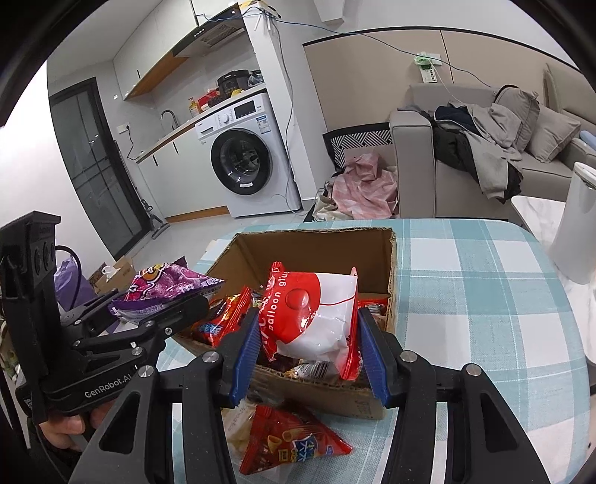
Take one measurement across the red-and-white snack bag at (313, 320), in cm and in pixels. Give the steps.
Real span ≈ 4.8 cm
Edges: (259, 316), (357, 324)
Span in pixels = sqrt((357 - 259)^2 + (324 - 316)^2) = 98 px
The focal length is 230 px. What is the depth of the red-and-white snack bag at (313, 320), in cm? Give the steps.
Depth = focal length * real span / span in pixels = 230 * 4.8 / 98 = 11.3 cm
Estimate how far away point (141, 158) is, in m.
1.881
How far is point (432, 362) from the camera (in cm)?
19.4
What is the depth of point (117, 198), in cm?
180.2
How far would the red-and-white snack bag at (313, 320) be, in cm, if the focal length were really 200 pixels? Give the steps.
Depth = focal length * real span / span in pixels = 200 * 4.8 / 98 = 9.8 cm
